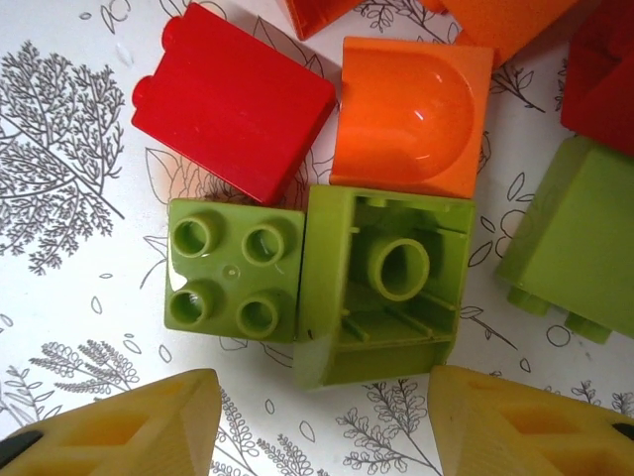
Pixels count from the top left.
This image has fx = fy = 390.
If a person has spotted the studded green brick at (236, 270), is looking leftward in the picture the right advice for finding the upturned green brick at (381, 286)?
No
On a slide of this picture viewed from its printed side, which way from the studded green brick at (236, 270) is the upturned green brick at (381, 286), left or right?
Right
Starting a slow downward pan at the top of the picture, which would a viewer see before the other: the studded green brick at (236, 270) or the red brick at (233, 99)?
The red brick
